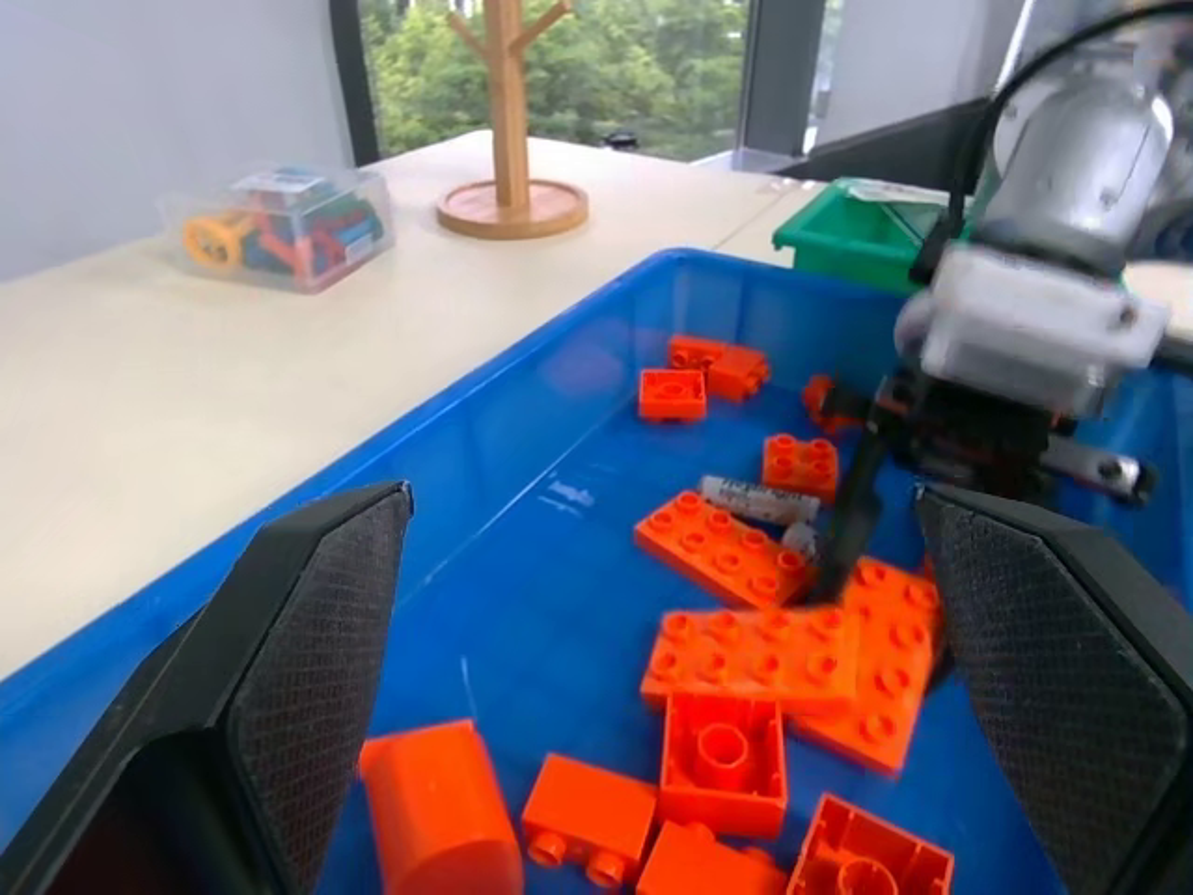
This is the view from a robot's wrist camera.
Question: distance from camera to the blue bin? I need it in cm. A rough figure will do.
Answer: That's 25 centimetres.

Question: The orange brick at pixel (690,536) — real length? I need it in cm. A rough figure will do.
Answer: around 6 centimetres

